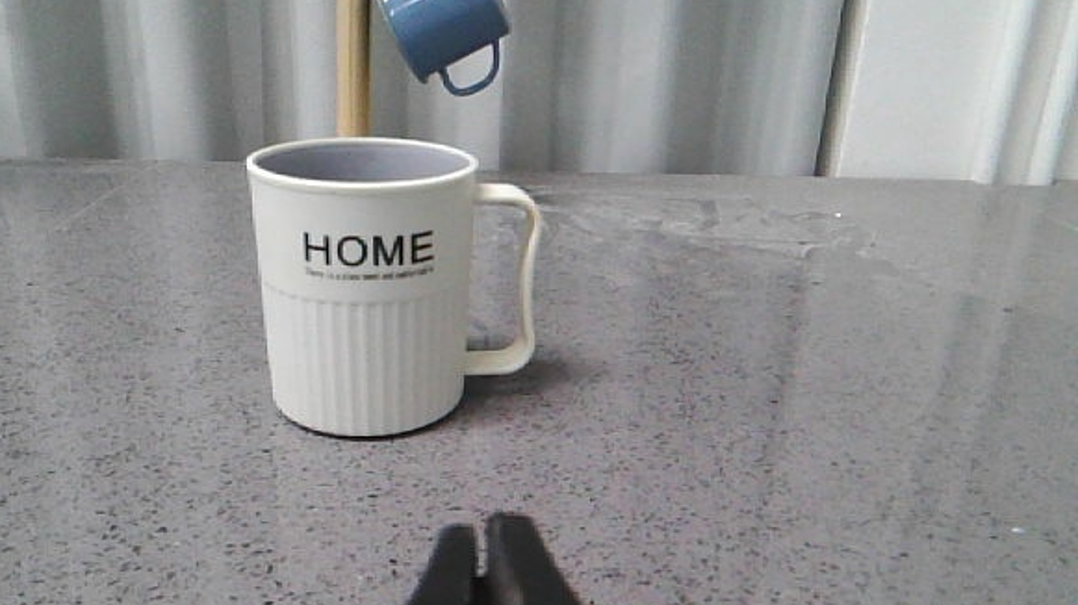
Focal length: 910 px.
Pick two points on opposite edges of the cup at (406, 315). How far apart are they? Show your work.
Real size ≈ 11.2 cm
Edge pixels: (387, 139), (419, 425)
Size in the image = √((419 − 387)² + (425 − 139)²) = 288 px
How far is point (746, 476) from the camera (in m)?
0.313
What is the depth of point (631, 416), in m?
0.351
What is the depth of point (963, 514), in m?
0.293
